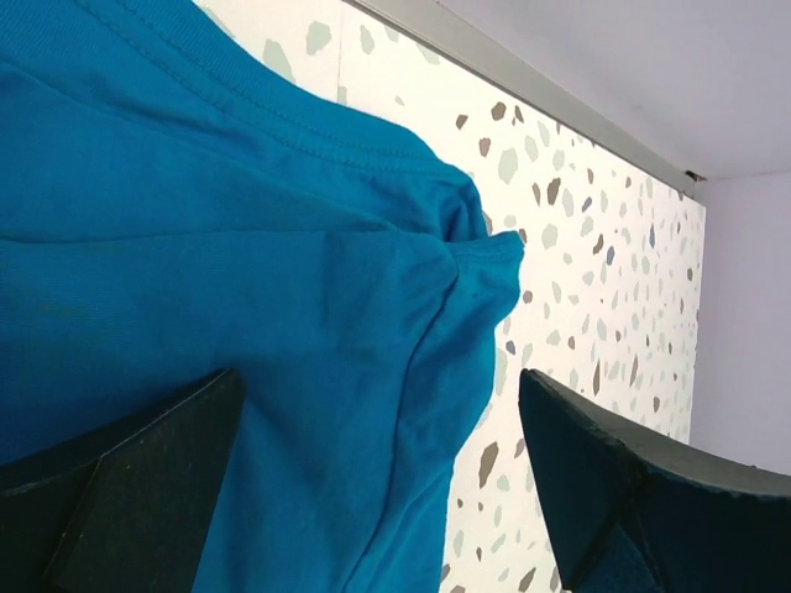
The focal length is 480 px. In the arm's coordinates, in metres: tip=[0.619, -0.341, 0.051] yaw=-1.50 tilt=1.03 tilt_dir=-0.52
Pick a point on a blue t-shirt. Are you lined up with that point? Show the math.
Blue t-shirt: pixel (204, 216)
Going straight down, the gripper lands at: (340, 371)
Gap right in the picture ≈ -0.043 m
Gap up in the picture ≈ 0.048 m
Picture right, in the arm's axes = (cos(yaw), sin(yaw)) = (cos(-1.50), sin(-1.50)) = (0.071, -0.997)
Picture up, in the arm's axes = (-sin(yaw), cos(yaw)) = (0.997, 0.071)
Move = gap right × picture right + gap up × picture up = -0.043 × (0.071, -0.997) + 0.048 × (0.997, 0.071) = (0.045, 0.046) m
Goal = tip + move = (0.619, -0.341) + (0.045, 0.046) = (0.664, -0.295) m
Distance to move = √(0.045² + 0.046²) = 0.064 m
Lined up (within 0.02 m)? 0.064 ≥ 0.02, so no
